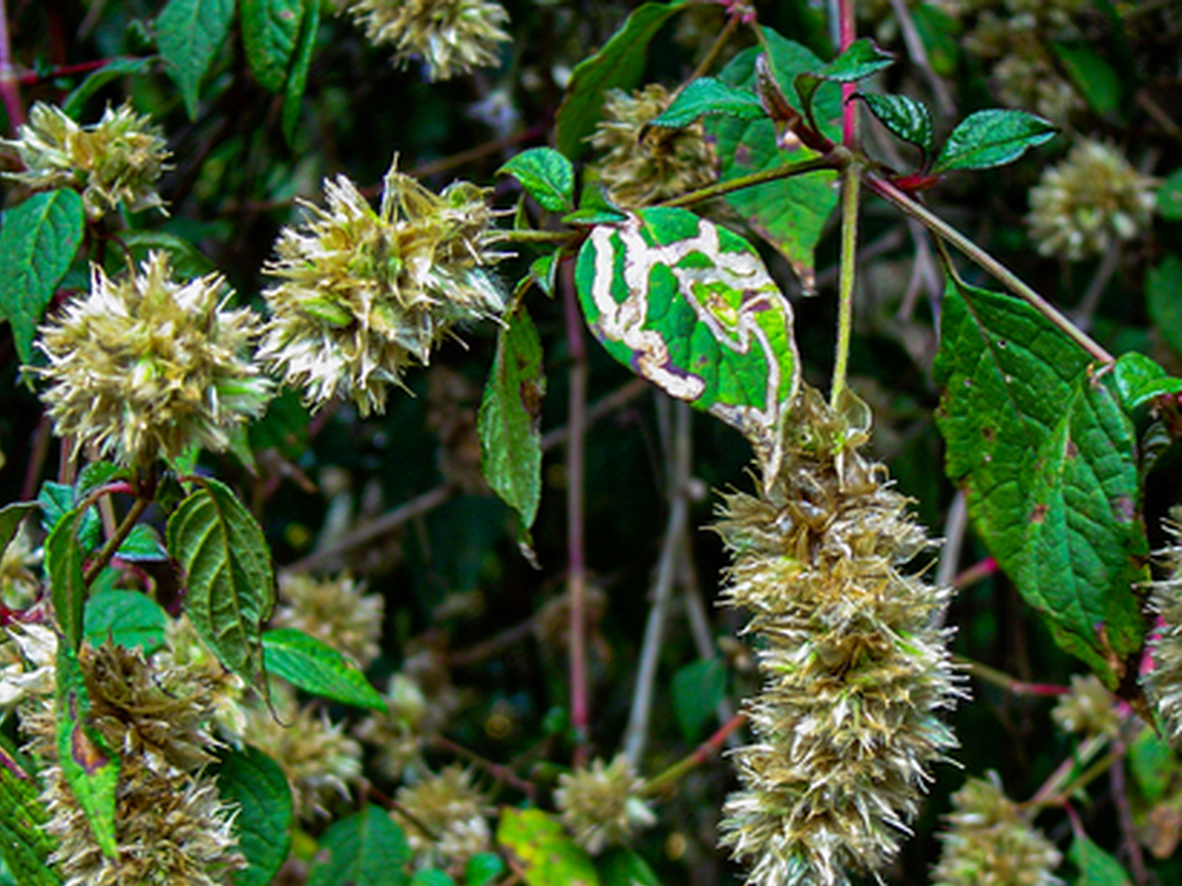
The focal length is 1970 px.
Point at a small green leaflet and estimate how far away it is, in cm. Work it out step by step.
Location: (1045, 470)
Edge pixels: (976, 289), (1123, 671)
Size in pixels = sqrt((1123 - 976)^2 + (671 - 289)^2) = 409 px
Real size: about 5.1 cm
Depth = focal length * real size / size in pixels = 1970 * 5.1 / 409 = 24.6 cm
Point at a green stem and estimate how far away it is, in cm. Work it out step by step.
Location: (987, 266)
Edge pixels: (869, 174), (1114, 363)
Size in pixels = sqrt((1114 - 869)^2 + (363 - 174)^2) = 309 px
Real size: about 3.8 cm
Depth = focal length * real size / size in pixels = 1970 * 3.8 / 309 = 24.2 cm
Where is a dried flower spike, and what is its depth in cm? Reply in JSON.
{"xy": [832, 665], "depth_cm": 22.9}
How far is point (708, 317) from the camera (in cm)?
23.1
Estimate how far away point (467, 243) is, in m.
0.239
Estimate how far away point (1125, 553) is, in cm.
24.2
